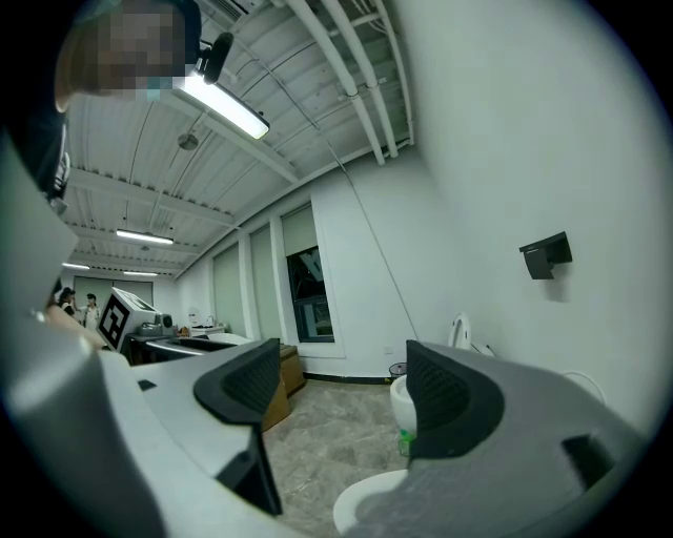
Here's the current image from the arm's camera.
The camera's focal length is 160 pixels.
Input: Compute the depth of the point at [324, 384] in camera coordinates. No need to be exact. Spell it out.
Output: Six feet
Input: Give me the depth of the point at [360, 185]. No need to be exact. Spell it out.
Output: Six feet
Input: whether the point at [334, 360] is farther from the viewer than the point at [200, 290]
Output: No
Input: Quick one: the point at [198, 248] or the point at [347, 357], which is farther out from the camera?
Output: The point at [198, 248]
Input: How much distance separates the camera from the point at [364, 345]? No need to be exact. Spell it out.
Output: Five feet
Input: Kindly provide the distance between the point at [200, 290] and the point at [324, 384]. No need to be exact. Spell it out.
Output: Fourteen feet
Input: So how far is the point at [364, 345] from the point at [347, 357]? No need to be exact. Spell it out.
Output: One foot
